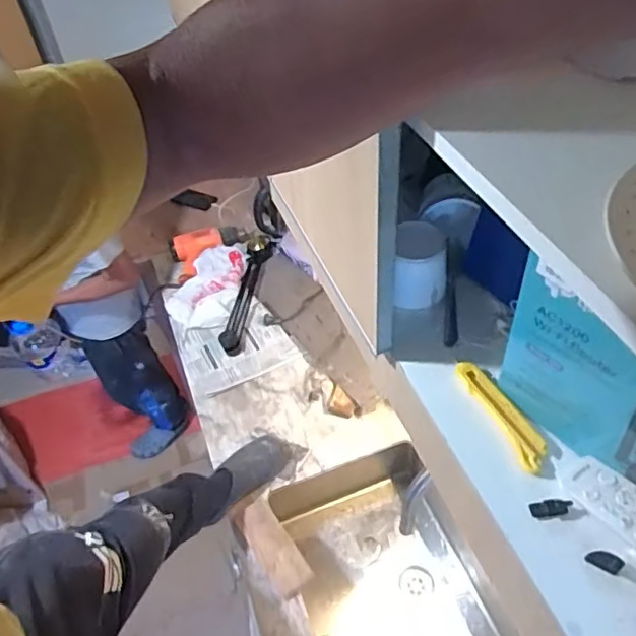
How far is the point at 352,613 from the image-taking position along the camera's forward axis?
4.782 ft

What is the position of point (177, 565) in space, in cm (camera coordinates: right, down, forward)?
(-50.5, 88.8, 212.6)

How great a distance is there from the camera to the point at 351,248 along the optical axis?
1.479 meters

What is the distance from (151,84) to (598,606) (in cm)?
53.2

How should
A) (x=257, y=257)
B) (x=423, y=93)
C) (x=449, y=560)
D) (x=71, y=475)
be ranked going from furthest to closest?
(x=71, y=475) → (x=257, y=257) → (x=449, y=560) → (x=423, y=93)

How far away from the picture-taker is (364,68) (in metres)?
0.208

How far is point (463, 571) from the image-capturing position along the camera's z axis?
1.399m

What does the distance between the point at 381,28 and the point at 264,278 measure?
1577 mm

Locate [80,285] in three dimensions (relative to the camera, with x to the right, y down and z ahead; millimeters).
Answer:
(-643, -87, 1606)

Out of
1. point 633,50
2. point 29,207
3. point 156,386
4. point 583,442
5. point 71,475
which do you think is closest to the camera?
point 29,207

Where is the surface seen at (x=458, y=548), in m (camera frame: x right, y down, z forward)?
(0.327, 0.536, 1.379)

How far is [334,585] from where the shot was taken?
1.474 metres

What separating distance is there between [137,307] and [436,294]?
1.245m

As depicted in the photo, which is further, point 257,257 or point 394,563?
point 257,257

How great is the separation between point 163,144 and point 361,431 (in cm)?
125.1

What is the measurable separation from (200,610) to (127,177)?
208.0 cm

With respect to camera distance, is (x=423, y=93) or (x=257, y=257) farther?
(x=257, y=257)

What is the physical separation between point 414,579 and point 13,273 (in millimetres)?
1404

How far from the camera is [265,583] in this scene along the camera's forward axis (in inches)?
47.59

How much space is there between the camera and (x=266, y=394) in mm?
1543

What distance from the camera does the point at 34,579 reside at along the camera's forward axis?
68.5cm

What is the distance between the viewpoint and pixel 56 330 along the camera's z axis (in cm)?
180.1

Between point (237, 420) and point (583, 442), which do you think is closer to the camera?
point (583, 442)
